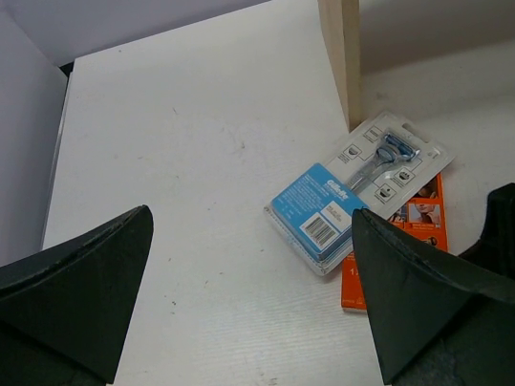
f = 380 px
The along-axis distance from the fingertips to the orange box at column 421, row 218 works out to 5 inches.
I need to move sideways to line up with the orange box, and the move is 6 inches right.
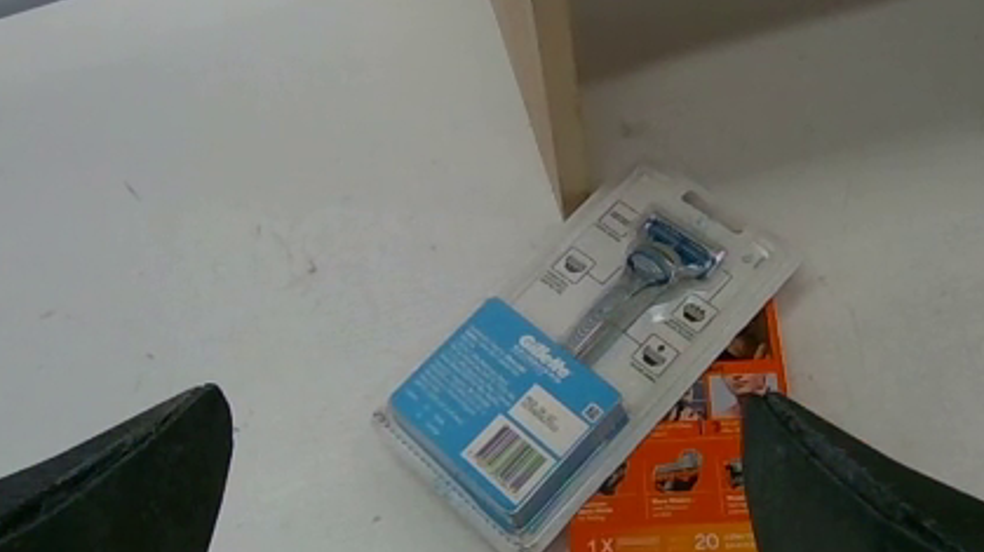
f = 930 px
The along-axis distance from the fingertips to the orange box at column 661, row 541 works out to 3 inches.
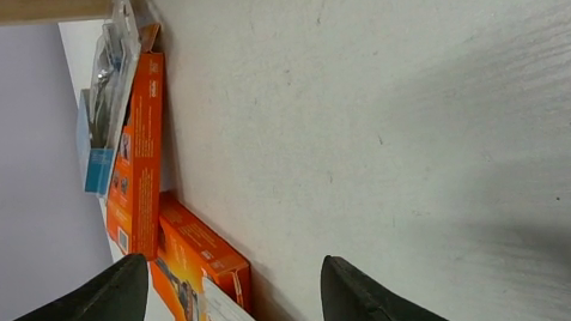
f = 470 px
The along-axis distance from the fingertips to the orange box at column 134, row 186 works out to 7 inches.
